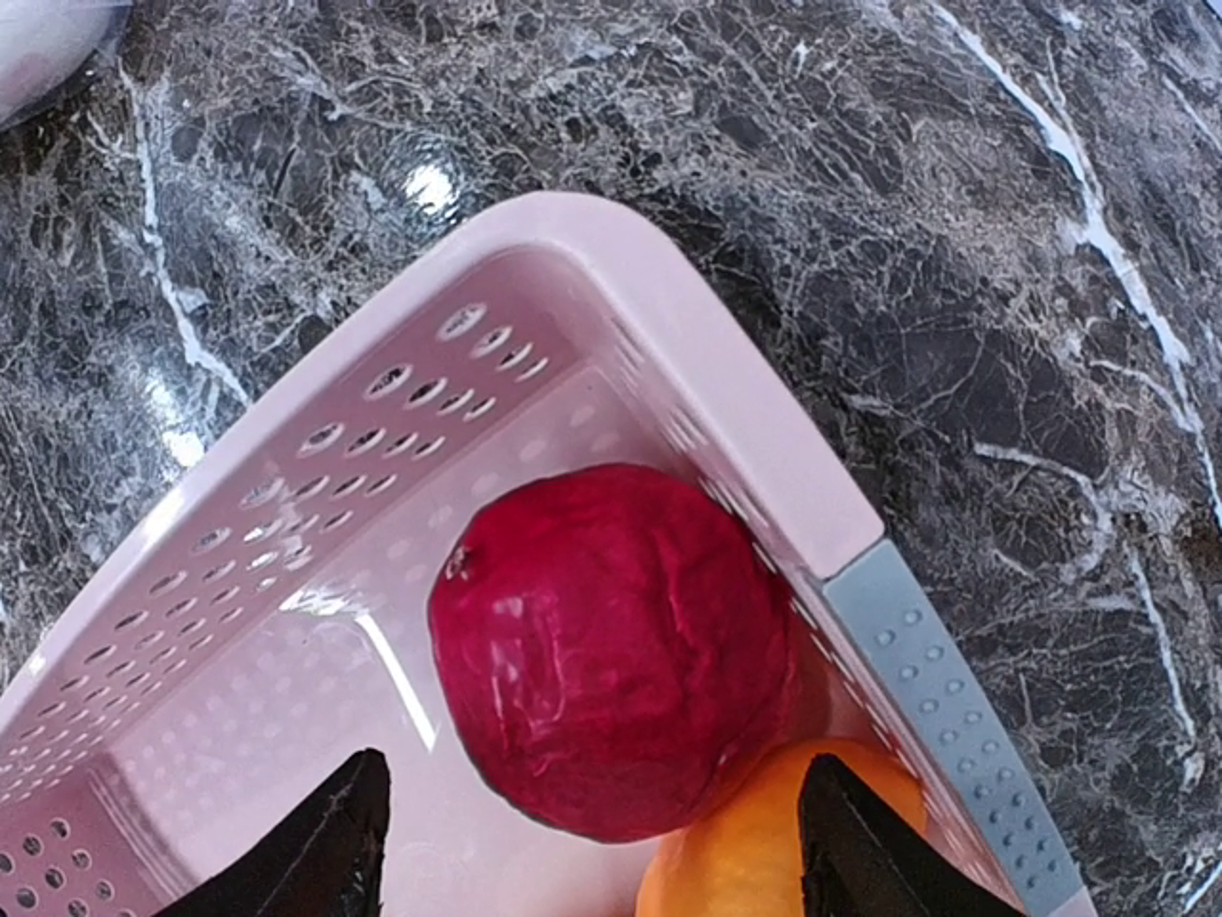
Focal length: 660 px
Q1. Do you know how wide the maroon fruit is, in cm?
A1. 6.1 centimeters

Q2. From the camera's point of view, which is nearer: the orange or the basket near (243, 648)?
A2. the orange

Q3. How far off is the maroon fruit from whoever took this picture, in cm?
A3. 9.7 centimeters

